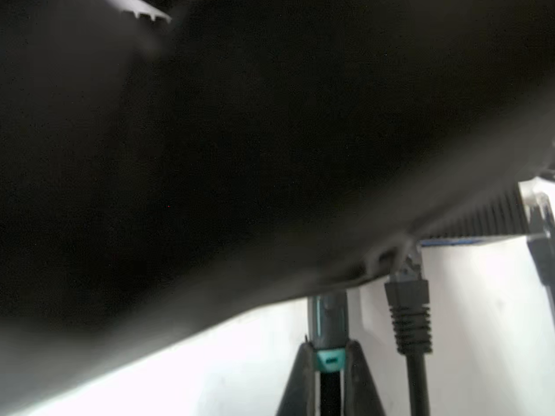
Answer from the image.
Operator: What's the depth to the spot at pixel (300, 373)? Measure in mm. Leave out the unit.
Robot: 80
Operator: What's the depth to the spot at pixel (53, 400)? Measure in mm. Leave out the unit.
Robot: 98
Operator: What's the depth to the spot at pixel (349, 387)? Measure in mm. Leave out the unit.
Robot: 74
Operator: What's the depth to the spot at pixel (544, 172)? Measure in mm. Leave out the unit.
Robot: 146
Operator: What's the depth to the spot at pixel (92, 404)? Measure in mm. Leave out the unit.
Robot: 99
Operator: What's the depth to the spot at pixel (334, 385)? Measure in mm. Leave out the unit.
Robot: 86
